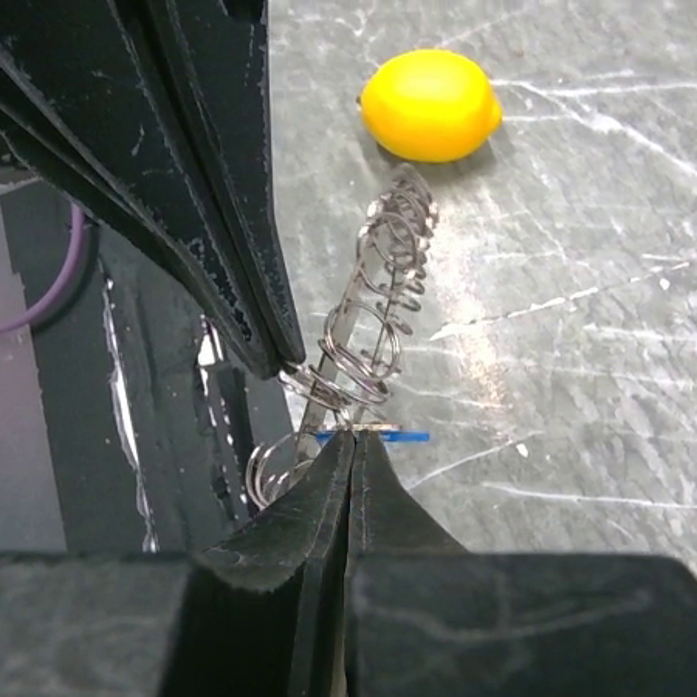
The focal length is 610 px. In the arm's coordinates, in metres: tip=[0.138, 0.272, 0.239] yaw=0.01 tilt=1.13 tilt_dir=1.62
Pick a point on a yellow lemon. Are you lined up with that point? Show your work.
Yellow lemon: at (429, 104)
Going straight down, the gripper lands at: (403, 494)
Offset right in the image ≈ 0.020 m
Offset up in the image ≈ 0.231 m
Image right, in the arm's axes = (cos(yaw), sin(yaw)) = (cos(0.01), sin(0.01)) = (1.000, 0.010)
Image up, in the arm's axes = (-sin(yaw), cos(yaw)) = (-0.010, 1.000)
Move = offset right × image right + offset up × image up = 0.020 × (1.000, 0.010) + 0.231 × (-0.010, 1.000) = (0.018, 0.231) m
Target = tip + move = (0.138, 0.272) + (0.018, 0.231) = (0.156, 0.503) m
Length of the move = √(0.018² + 0.231²) = 0.232 m
Lined up (within 0.02 m)? 0.232 ≥ 0.02, so no
